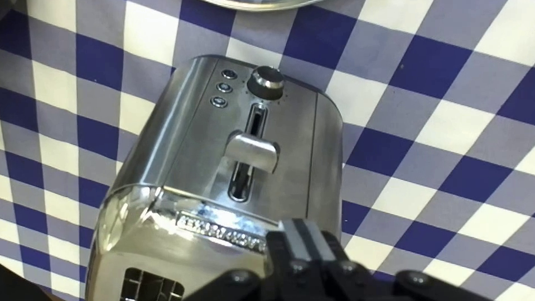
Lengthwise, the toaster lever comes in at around 2.9 centimetres.
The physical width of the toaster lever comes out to 1.5 centimetres.
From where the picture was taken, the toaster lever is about 22.2 centimetres away.
